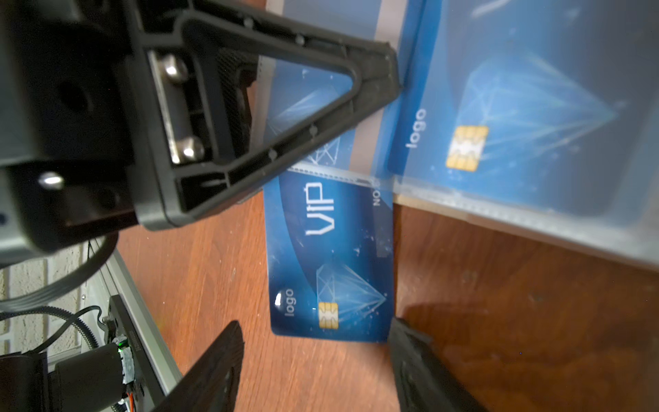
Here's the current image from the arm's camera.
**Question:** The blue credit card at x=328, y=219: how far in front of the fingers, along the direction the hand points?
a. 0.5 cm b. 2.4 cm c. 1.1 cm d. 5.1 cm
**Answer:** b.

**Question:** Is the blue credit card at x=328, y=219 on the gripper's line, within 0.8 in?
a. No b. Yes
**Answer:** a.

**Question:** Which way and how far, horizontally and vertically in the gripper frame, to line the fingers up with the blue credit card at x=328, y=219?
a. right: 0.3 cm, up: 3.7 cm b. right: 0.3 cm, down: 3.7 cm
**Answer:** a.

